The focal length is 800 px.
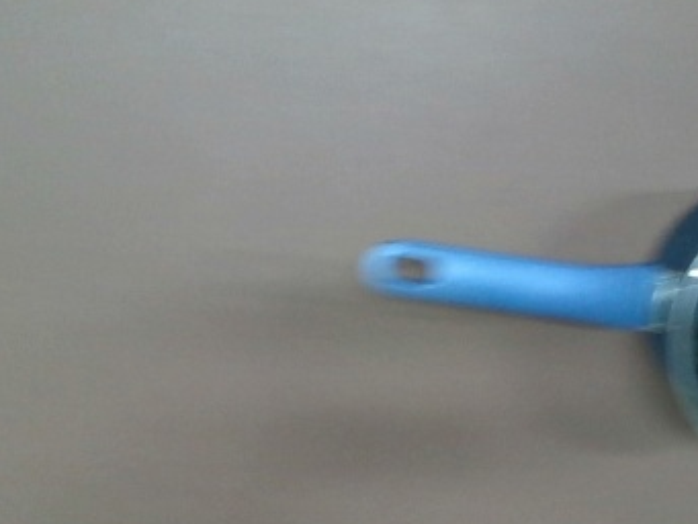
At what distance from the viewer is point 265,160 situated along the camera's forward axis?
514mm

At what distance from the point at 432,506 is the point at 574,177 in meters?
0.24

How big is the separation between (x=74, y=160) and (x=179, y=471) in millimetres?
220

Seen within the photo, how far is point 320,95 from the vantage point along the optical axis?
1.656ft

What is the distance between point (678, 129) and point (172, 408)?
38.0 centimetres

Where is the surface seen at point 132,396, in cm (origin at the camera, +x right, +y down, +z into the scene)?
(-14.7, 9.2, 54.5)

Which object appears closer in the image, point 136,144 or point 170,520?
point 136,144

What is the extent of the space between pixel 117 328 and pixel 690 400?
1.197ft

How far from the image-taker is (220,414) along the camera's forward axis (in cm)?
54.3

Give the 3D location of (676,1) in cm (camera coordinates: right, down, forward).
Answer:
(20.2, -16.1, 48.1)

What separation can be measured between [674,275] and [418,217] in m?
0.16

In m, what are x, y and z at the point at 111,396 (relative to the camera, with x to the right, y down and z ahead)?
(-0.161, 0.092, 0.546)

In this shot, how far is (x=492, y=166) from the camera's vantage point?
506 millimetres

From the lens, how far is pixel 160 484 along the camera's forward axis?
0.55m

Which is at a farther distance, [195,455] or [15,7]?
[195,455]

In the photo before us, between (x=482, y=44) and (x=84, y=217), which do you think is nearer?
(x=482, y=44)

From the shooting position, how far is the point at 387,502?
0.55 metres

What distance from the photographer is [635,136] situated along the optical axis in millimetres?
497

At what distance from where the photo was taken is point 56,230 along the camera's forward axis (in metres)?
0.53

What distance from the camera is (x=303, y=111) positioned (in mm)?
507

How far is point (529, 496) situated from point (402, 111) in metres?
0.28
